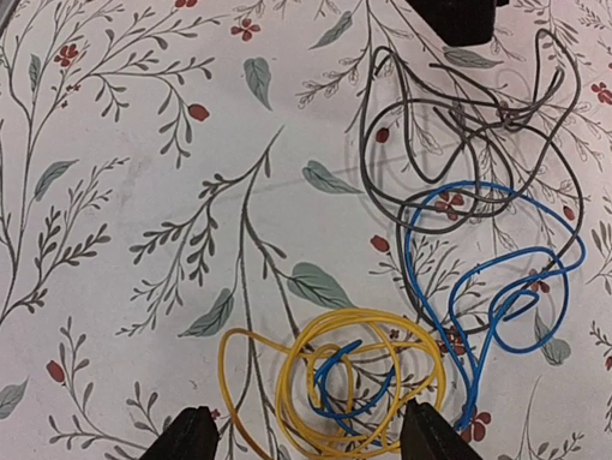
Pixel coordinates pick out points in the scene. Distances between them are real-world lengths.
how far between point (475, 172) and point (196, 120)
5.1 inches

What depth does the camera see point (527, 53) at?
7.6 inches

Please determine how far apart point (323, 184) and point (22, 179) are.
5.8 inches

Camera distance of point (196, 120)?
7.0 inches

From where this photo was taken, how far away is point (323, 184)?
6.7 inches

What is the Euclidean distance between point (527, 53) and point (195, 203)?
7.7 inches

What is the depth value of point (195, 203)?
6.6 inches

